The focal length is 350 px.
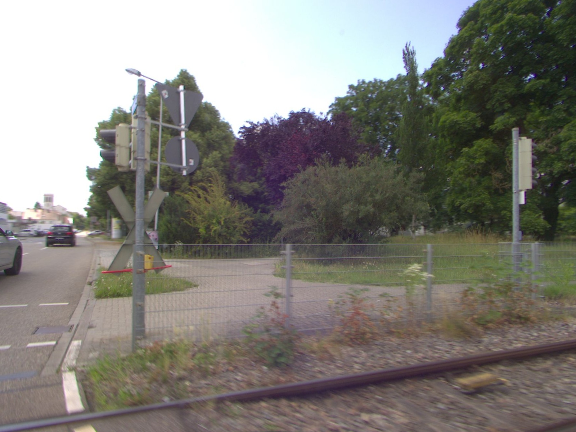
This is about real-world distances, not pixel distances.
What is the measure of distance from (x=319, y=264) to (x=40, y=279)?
8.87 metres

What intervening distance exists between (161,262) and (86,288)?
505 centimetres

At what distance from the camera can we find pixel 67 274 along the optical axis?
418 inches

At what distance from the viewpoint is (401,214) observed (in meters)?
14.0

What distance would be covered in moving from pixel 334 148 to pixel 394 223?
750 centimetres

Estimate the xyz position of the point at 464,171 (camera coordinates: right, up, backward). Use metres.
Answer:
(9.90, 2.39, -20.38)

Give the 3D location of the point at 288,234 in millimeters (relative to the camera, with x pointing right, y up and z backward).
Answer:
(19, -694, -13539)

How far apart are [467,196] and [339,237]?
14.4m

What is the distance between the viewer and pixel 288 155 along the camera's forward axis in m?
19.9

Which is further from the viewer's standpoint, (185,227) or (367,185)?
(185,227)

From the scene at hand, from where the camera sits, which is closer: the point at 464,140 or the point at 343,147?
the point at 343,147

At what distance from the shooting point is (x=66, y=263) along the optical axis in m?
13.4

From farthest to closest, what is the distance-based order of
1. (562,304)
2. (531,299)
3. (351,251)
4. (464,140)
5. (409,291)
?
(464,140) → (351,251) → (409,291) → (562,304) → (531,299)

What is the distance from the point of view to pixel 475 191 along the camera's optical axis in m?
20.6

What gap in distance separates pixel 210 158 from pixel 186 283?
23319mm

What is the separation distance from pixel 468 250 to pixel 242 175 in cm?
1640

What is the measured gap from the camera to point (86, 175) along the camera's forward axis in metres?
31.4

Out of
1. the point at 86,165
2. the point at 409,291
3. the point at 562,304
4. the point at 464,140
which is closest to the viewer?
the point at 562,304

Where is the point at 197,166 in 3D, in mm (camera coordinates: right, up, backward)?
(-1513, 799, -5865)

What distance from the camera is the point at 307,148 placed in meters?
20.1

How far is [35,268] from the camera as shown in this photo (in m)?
11.7

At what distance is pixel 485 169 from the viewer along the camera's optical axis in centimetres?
2451

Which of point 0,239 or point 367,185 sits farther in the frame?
point 367,185
